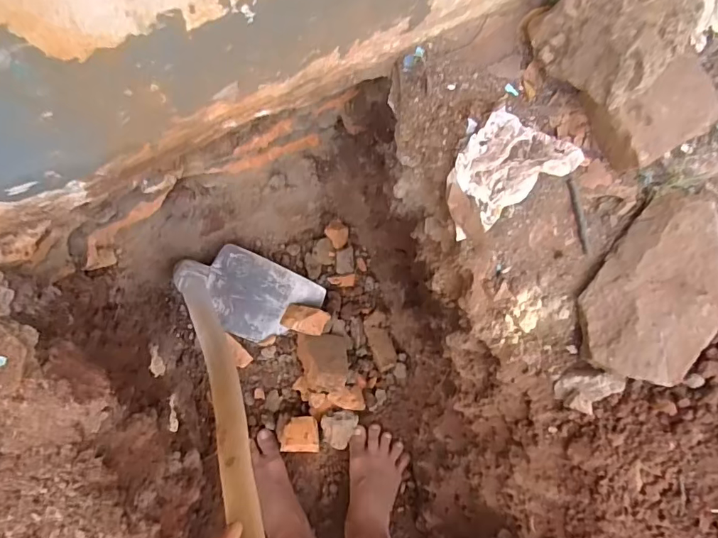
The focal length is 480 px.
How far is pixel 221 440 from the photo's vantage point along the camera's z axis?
1.791 ft

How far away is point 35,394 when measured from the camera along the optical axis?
55.8cm

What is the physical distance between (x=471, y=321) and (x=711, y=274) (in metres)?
0.283

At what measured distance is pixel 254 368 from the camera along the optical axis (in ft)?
3.261

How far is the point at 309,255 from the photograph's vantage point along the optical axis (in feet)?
3.194

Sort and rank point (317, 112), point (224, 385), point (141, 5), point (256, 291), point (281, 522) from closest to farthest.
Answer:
point (141, 5), point (224, 385), point (317, 112), point (281, 522), point (256, 291)

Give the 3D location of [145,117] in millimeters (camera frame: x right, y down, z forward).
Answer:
(-170, -120, 374)

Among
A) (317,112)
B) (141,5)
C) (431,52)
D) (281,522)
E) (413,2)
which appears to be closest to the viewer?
(141,5)

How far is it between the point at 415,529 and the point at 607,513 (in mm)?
385

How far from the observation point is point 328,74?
19.57 inches

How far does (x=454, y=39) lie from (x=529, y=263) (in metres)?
0.280

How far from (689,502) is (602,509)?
0.108 metres

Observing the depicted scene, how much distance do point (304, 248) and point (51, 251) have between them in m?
0.458

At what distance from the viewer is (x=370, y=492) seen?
0.896 m

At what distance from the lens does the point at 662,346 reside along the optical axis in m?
0.596

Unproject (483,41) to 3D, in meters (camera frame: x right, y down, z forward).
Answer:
(0.141, -0.258, 0.557)

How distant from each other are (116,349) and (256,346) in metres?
0.295

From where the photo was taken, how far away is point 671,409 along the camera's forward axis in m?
0.618

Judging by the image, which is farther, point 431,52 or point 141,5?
point 431,52

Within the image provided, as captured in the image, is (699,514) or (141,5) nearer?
(141,5)

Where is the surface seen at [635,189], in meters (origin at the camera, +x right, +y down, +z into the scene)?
(0.333, -0.097, 0.603)

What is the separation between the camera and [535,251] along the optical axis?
1.999ft

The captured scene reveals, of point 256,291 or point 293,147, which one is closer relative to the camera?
point 293,147
